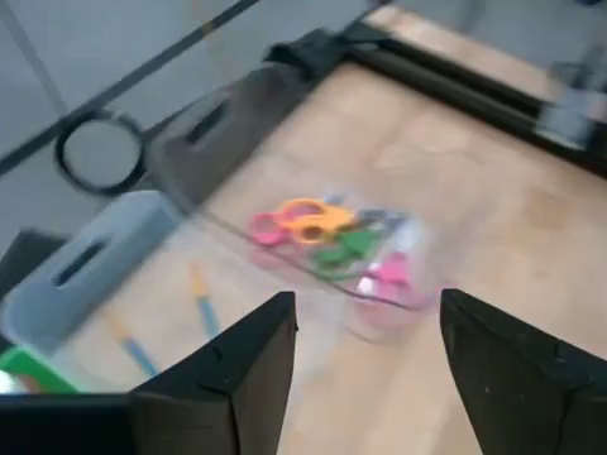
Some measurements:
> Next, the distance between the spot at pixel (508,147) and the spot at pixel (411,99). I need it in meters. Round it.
Just about 0.14 m.
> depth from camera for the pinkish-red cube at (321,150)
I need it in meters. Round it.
I don't see a pinkish-red cube.
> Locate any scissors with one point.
(337,240)
